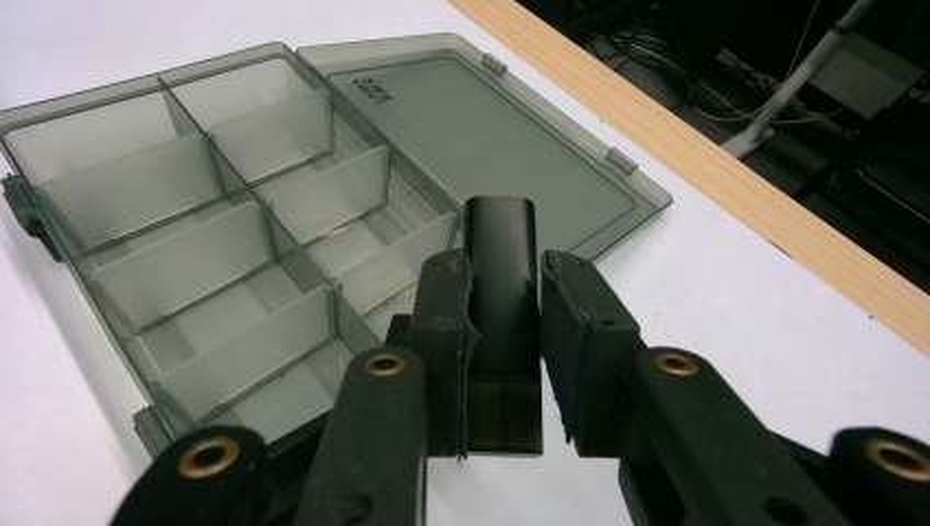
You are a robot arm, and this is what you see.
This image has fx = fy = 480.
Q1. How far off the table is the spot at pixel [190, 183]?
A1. 1.9 cm

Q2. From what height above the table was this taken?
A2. 19.4 cm

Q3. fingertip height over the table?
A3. 10.2 cm

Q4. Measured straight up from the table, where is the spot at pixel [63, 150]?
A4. 3.0 cm

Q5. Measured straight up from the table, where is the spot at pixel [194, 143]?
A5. 3.9 cm

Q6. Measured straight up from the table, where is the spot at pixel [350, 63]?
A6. 1.8 cm

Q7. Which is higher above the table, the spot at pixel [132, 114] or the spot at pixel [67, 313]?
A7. the spot at pixel [132, 114]

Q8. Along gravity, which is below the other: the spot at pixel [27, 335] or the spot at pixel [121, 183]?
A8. the spot at pixel [27, 335]

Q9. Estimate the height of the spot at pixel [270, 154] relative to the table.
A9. 1.6 cm

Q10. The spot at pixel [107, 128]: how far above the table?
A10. 2.8 cm

